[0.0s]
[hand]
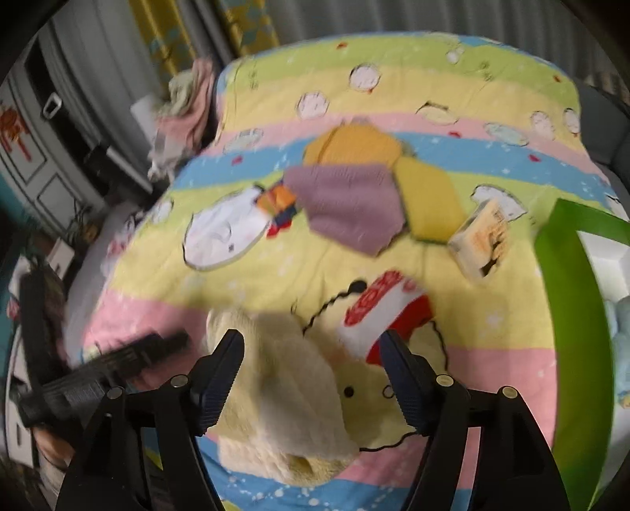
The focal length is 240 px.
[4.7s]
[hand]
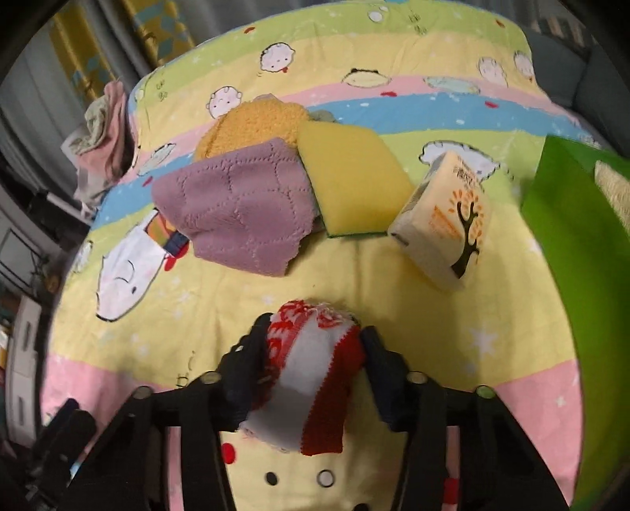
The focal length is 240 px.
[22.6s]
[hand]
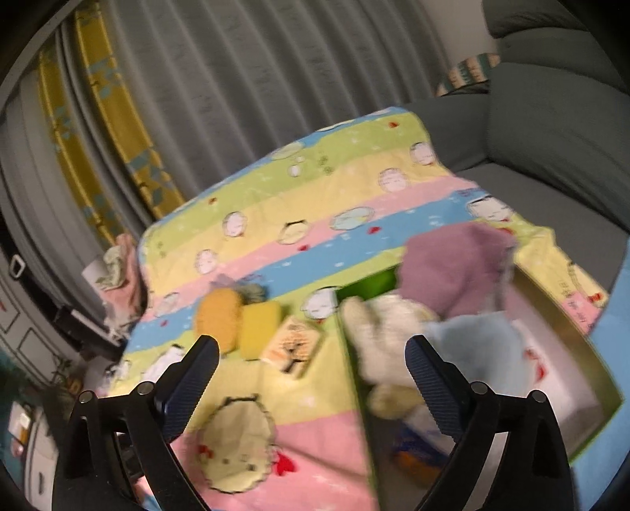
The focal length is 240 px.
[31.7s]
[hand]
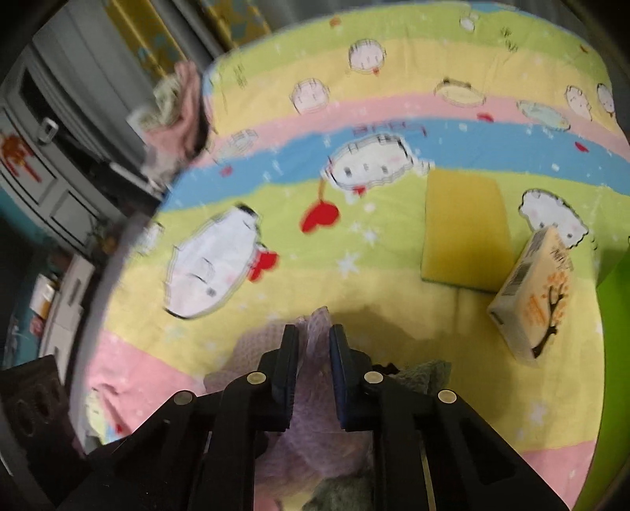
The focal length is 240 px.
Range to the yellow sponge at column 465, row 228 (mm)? 134 millimeters
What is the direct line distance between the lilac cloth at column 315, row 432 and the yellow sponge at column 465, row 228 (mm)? 155 millimeters
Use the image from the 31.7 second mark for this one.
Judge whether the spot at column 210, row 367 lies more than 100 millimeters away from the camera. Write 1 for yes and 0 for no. 1
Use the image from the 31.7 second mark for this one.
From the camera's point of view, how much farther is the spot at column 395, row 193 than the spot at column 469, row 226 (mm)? 85 millimeters
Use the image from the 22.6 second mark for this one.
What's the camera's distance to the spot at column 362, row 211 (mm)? 571 millimeters
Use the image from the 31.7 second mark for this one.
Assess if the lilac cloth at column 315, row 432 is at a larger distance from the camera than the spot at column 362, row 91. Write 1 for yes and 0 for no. 0
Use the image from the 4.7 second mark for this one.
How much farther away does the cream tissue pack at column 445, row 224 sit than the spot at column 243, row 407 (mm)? 39 millimeters
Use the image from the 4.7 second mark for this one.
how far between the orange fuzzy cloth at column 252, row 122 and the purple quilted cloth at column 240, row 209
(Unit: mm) 108 millimeters
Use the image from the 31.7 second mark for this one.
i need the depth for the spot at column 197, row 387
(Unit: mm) 191 millimeters
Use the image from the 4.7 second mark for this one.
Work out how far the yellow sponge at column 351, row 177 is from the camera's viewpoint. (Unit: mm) 151 millimeters
